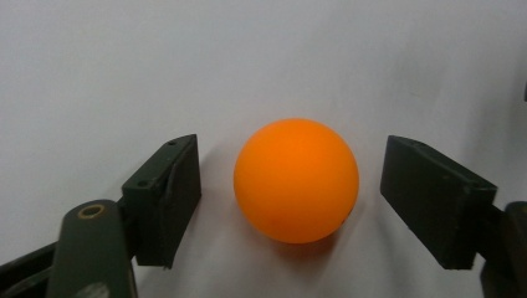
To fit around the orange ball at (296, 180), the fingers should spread 0.037 m.
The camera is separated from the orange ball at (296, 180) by 0.073 m.
